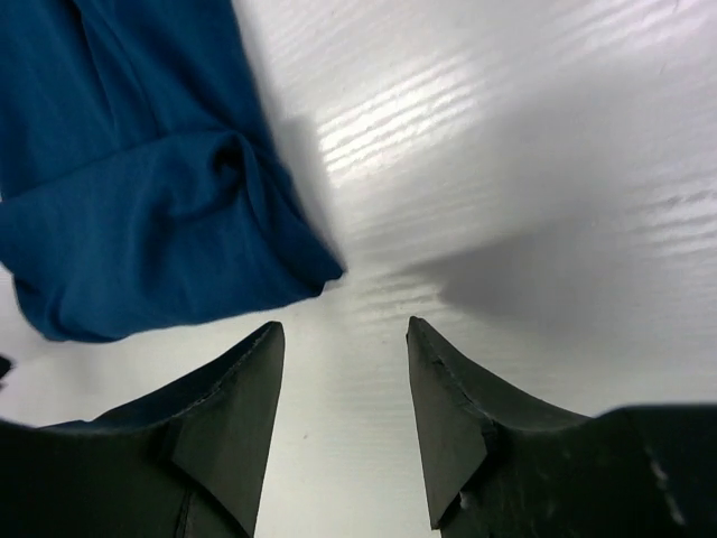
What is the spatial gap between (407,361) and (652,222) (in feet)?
0.320

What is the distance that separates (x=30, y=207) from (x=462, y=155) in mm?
223

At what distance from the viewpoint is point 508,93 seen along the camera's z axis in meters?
0.128

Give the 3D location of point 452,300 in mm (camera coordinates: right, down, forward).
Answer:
(33, 10, 159)

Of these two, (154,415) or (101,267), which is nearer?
(154,415)

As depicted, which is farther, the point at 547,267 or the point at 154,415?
the point at 547,267

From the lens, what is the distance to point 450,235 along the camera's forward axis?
0.151 m

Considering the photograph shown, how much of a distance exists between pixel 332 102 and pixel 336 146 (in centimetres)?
1.5

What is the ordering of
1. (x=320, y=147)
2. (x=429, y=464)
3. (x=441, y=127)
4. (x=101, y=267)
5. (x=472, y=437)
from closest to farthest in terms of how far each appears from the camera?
(x=472, y=437), (x=429, y=464), (x=441, y=127), (x=320, y=147), (x=101, y=267)

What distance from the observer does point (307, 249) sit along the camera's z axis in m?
0.168

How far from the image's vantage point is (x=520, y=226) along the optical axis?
14.0 centimetres

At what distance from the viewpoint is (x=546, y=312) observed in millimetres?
146

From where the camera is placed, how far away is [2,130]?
233 mm

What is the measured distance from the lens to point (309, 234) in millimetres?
168

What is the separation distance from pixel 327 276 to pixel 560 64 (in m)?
0.106

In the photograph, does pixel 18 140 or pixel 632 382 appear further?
pixel 18 140

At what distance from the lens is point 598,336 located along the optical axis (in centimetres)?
14.0

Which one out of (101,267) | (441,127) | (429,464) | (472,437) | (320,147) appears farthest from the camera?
(101,267)

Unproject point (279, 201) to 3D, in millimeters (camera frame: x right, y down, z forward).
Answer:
(-30, -26, 162)

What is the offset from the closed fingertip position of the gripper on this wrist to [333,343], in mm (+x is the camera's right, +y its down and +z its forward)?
(-7, 12, 44)

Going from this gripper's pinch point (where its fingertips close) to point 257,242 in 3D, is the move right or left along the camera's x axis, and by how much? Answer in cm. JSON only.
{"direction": "left", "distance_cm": 3.2}

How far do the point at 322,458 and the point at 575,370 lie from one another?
13.4 cm

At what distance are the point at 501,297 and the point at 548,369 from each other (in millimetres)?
30

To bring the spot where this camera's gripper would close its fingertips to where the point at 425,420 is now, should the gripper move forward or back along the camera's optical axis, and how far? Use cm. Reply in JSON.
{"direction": "back", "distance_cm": 3.7}

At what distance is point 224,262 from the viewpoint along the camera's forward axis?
6.64 inches

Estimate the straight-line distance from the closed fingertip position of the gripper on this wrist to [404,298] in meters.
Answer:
0.031

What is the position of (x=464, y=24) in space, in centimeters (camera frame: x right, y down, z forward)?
(3.0, -7.2, 12.7)
